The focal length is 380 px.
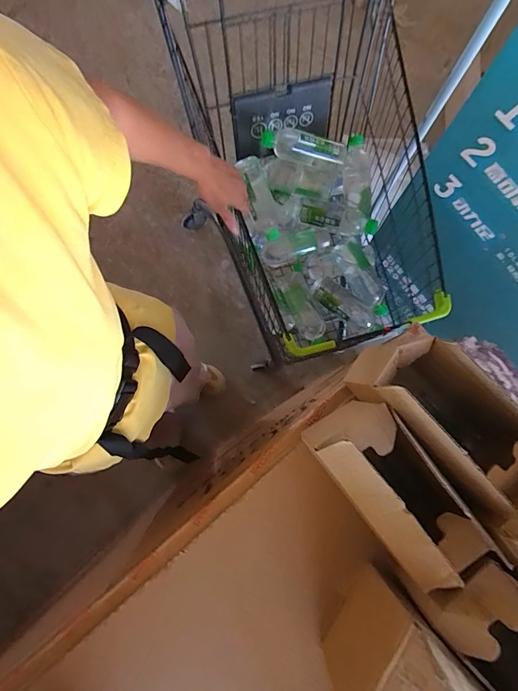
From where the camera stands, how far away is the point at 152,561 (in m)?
0.534

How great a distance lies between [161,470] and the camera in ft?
3.888

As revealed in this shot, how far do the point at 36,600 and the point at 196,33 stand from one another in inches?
55.00

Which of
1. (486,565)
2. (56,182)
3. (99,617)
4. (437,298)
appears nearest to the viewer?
(56,182)

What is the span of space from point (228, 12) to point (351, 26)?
0.822 feet

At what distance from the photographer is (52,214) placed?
0.222 m

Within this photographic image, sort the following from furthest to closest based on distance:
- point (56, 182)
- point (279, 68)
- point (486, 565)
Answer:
point (279, 68)
point (486, 565)
point (56, 182)

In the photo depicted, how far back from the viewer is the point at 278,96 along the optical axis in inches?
31.86

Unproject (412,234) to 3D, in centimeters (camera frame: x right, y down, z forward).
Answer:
(29.4, -21.1, 72.5)

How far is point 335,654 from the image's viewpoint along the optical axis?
1.586ft

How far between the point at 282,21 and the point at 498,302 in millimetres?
689

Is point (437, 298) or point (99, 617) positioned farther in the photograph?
point (437, 298)

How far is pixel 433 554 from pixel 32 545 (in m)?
1.133

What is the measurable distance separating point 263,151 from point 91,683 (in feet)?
3.341

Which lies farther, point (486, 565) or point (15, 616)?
point (15, 616)

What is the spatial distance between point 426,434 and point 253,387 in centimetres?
91.3

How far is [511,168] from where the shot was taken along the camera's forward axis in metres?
0.603

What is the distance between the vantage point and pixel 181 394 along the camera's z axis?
0.716m

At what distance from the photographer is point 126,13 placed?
1570mm

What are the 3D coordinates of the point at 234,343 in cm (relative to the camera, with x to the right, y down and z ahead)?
(-8.7, -0.6, 133.0)

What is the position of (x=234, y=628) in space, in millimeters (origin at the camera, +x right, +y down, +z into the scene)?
(-40, 468, 627)

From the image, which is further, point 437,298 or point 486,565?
point 437,298

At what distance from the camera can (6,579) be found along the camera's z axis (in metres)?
1.035
